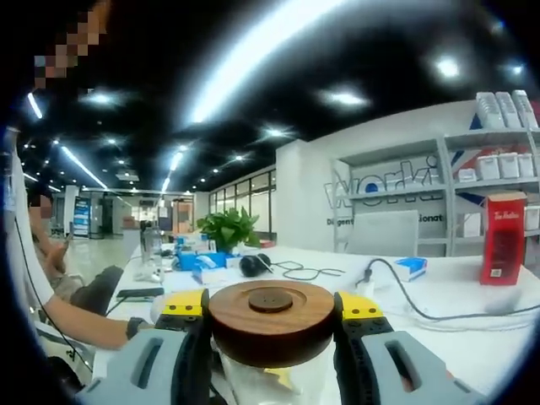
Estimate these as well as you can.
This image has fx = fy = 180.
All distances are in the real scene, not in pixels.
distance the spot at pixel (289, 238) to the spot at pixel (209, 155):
2.73 metres
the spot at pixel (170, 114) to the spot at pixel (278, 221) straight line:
2.98 metres
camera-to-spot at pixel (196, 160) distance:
4.19 metres
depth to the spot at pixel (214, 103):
2.21 metres
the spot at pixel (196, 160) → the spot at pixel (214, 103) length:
2.34 metres
